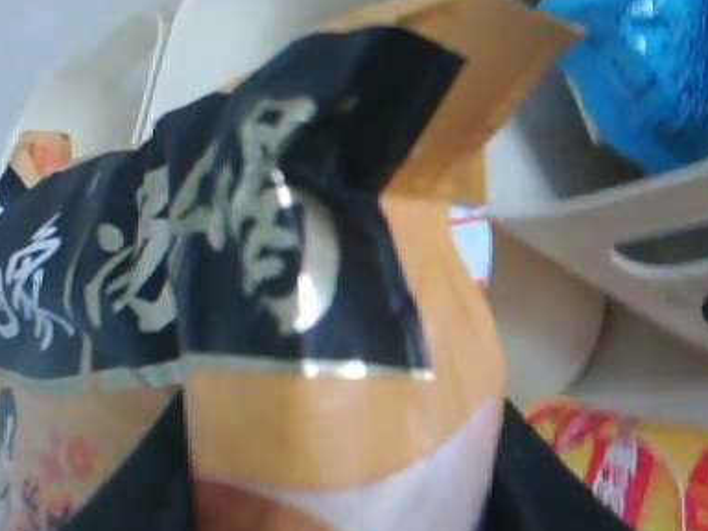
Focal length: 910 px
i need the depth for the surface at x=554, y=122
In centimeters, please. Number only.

33.5

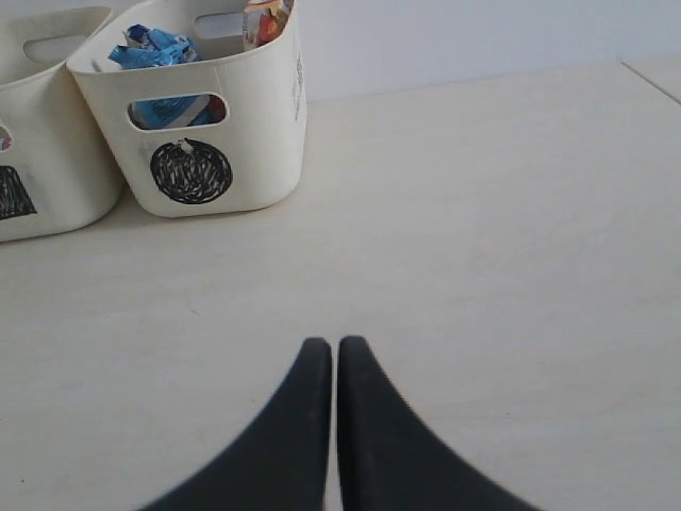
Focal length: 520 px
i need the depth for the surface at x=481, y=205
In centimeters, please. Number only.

44.3

